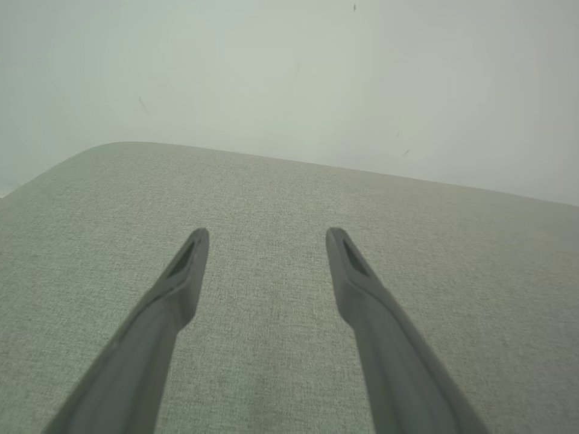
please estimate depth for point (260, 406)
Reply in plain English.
Estimated at 6.5 inches.
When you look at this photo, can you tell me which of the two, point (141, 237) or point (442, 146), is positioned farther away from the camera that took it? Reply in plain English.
I'd go with point (442, 146).
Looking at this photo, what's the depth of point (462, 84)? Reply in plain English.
23.5 inches or so.
